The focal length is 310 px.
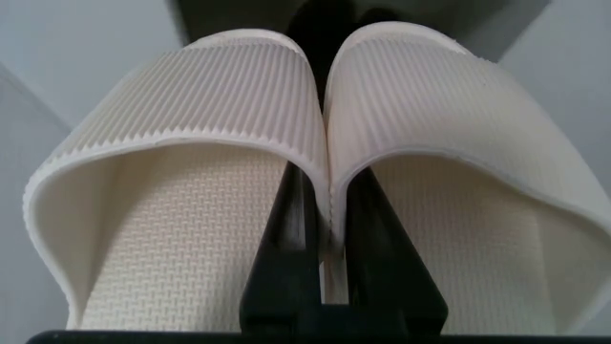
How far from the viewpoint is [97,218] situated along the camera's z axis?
17.8 cm
